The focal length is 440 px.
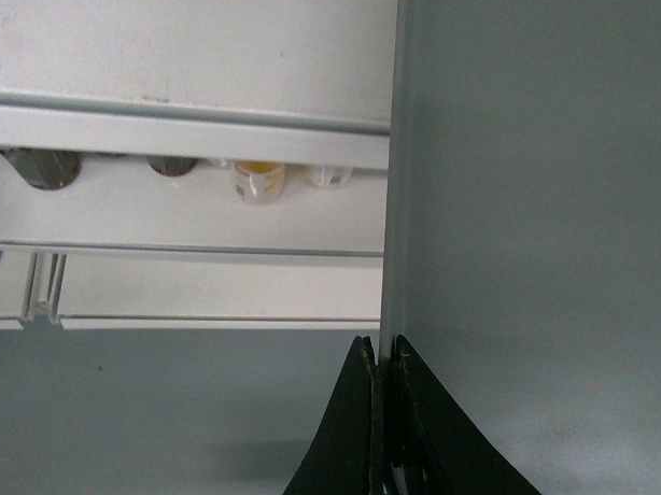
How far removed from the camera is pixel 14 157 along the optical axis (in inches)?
18.25

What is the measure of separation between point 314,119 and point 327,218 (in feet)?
1.09

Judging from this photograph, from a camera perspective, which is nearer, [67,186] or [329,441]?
[329,441]

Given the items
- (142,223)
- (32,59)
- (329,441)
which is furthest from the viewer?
(142,223)

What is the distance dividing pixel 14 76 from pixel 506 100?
0.23m

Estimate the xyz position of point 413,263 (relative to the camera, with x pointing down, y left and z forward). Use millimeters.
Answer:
(4, -21, 110)

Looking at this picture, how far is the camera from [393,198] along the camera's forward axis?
117mm

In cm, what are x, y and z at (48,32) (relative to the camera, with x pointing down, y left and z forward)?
(-11.1, 14.5, 22.8)

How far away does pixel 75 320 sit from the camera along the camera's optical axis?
80.2cm

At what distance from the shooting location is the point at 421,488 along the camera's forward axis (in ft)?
0.24

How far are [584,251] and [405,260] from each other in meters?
0.05

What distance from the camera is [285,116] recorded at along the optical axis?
0.759ft

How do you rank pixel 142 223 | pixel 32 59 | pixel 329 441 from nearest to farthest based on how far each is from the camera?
pixel 329 441, pixel 32 59, pixel 142 223

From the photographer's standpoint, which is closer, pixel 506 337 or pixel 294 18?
pixel 506 337

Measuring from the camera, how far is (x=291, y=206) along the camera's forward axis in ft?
1.83

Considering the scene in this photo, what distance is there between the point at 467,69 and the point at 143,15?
0.20 m

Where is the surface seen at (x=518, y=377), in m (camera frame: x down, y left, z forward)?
(0.032, -0.046, 0.105)

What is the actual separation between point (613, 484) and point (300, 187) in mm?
494

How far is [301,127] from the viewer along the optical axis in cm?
23.3

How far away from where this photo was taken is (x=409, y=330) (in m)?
0.11

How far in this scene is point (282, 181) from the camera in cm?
53.9

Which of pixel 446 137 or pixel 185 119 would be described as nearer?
pixel 446 137

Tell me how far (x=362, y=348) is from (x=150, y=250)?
1.622 feet
